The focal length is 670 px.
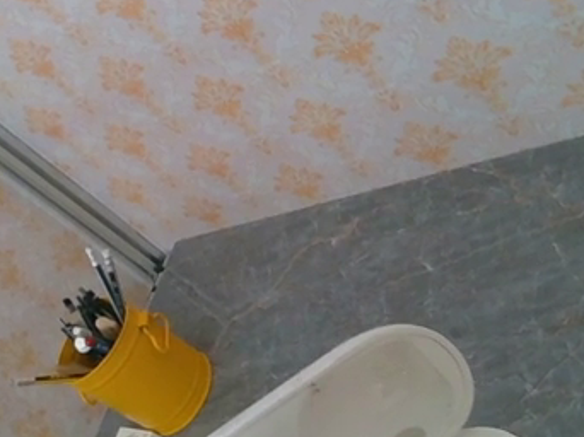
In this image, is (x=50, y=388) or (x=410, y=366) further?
(x=50, y=388)

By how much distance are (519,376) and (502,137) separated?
0.206 meters

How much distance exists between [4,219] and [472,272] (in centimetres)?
52.1

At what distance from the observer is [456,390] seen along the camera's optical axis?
0.354ft

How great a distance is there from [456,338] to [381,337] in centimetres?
40.7

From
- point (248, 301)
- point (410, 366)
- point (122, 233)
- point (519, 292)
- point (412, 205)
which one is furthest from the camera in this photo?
point (122, 233)

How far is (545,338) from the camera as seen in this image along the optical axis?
0.452m

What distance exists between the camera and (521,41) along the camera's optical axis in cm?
48.8

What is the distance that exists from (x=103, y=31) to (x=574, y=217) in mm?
411

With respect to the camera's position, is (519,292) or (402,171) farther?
(402,171)

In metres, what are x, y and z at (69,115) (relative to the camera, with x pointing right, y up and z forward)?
(-0.236, 0.109, 0.691)

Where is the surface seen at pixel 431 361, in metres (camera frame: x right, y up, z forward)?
(0.022, -0.023, 0.107)

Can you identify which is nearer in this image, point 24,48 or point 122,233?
point 24,48

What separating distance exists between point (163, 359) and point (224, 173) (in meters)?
0.212

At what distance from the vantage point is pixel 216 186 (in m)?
0.726

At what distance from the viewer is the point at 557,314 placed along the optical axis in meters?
0.458

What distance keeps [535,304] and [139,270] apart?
1.750ft

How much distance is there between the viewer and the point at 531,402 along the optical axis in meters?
0.431

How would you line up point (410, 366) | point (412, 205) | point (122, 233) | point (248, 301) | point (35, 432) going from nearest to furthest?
point (410, 366)
point (412, 205)
point (248, 301)
point (35, 432)
point (122, 233)

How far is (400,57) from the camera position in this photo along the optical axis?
52.4 cm

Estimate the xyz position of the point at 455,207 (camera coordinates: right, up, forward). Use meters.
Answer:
(0.135, 0.009, 0.576)

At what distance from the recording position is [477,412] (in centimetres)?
44.9

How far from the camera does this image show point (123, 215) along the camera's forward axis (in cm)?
82.7
